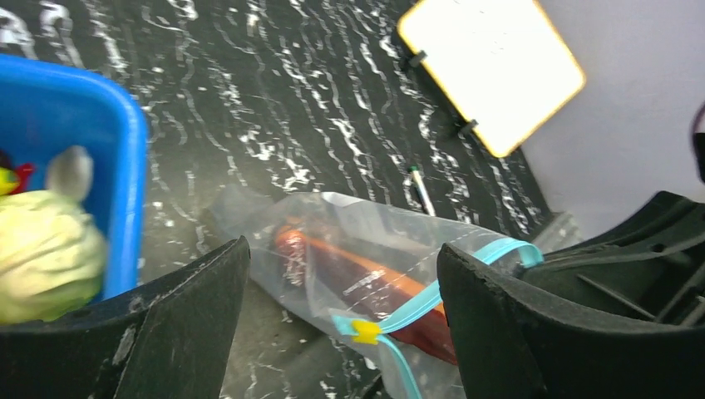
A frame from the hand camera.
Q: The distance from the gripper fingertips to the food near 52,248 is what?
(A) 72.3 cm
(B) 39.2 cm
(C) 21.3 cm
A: C
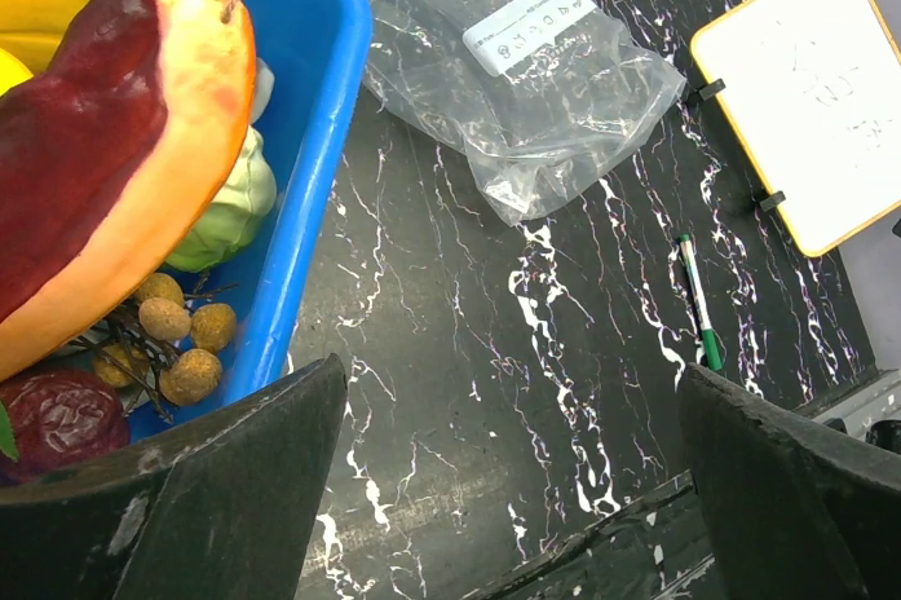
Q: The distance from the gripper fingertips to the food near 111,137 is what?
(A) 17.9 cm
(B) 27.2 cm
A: A
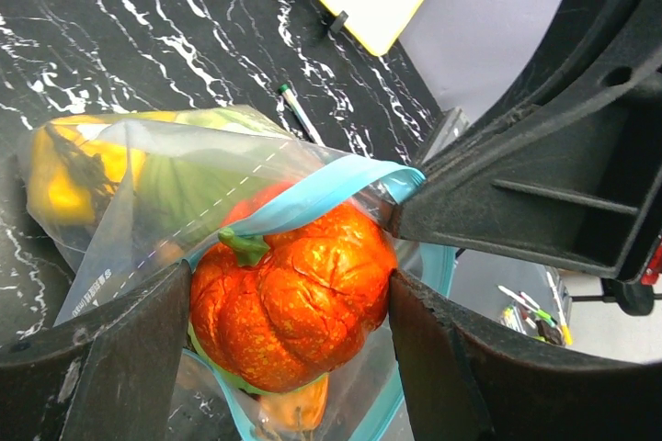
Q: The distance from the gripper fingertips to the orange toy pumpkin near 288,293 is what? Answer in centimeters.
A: 2.7 cm
